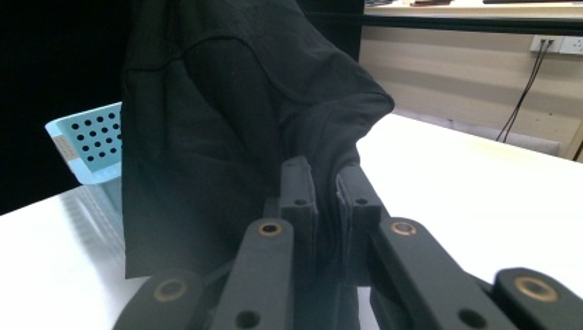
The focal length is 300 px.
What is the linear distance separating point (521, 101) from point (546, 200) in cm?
117.0

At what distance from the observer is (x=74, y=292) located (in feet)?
0.825

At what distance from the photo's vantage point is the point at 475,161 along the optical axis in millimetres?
374

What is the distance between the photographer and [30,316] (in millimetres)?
235

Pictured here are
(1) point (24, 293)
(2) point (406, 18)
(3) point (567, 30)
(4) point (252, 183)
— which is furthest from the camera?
(2) point (406, 18)

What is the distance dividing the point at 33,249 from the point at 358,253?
14.15 inches

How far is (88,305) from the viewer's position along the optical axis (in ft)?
0.785

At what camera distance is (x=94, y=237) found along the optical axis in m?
0.306

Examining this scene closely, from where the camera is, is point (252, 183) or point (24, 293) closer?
point (252, 183)

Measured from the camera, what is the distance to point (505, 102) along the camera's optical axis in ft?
4.109

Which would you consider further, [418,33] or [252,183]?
[418,33]

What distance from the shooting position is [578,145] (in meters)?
1.154

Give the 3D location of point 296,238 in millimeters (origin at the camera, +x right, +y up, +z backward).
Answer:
(1, -20, -81)

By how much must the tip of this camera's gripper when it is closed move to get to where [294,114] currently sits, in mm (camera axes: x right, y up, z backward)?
(-7, 33, -46)

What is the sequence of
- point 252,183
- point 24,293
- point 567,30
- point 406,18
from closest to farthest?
point 252,183
point 24,293
point 567,30
point 406,18

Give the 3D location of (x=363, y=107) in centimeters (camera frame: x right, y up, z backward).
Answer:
(3.4, 2.7, -14.0)

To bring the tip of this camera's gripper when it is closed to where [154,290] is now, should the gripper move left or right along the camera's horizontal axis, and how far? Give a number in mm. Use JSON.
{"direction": "left", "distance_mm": 34}

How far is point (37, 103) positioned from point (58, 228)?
0.781 m

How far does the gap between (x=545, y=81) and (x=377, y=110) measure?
140.1 centimetres

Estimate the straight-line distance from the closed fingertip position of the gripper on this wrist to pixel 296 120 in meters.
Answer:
0.052

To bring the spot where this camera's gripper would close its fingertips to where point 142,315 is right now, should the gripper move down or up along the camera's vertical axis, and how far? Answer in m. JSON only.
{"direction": "down", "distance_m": 0.019}

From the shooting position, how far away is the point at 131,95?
0.180 m

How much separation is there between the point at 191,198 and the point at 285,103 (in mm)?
71

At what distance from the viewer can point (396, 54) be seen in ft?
4.902

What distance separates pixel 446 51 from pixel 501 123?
0.396 metres

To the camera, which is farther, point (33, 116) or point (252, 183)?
point (33, 116)

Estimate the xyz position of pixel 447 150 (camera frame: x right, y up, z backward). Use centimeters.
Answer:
(21.1, 1.9, -40.2)
